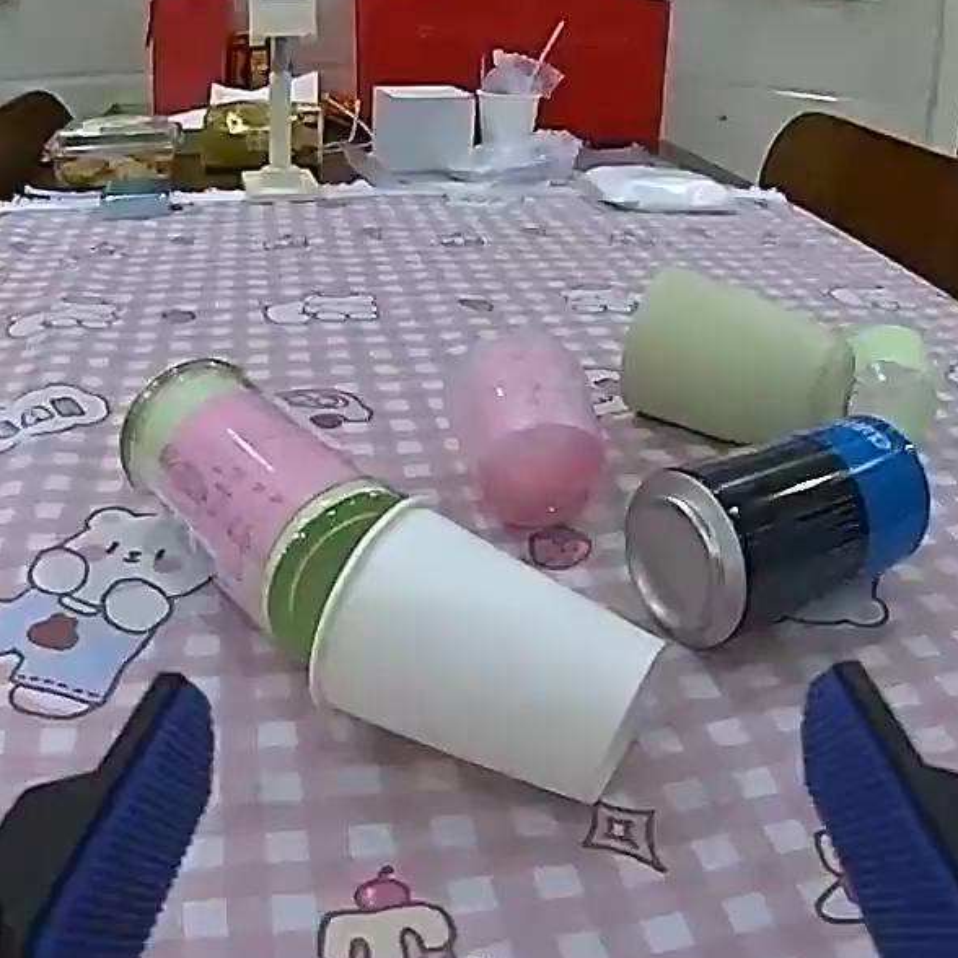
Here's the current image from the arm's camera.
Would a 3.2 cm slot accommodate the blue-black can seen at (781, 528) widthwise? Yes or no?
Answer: No.
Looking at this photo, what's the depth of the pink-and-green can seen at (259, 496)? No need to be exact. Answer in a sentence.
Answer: The distance between the camera and the pink-and-green can seen at (259, 496) comes out to 32 cm.
